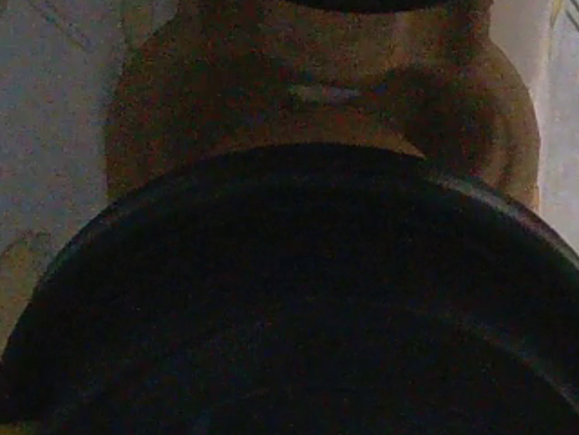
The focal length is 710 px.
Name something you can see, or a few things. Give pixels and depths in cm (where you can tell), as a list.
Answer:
- black lid (308, 376): 6.6 cm
- beige carrier (308, 86)

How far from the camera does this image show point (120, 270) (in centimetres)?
7.9

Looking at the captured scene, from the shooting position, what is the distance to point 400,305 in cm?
6.7

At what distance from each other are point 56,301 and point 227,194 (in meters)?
0.024

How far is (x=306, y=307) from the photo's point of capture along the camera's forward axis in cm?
6.6

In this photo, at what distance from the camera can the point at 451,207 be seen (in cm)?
7.5

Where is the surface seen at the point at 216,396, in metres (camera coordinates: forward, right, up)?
(0.067, -0.007, -0.017)

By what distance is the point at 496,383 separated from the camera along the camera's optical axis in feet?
0.219

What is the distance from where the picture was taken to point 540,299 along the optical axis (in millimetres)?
78

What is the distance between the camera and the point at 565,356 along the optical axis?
0.258 ft

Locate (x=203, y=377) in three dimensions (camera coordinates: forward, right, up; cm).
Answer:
(6.7, -0.8, -1.5)

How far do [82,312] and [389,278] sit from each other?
36 mm

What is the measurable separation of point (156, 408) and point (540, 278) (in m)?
0.043

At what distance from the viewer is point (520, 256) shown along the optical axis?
0.077 m

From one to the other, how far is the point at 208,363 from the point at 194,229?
17mm
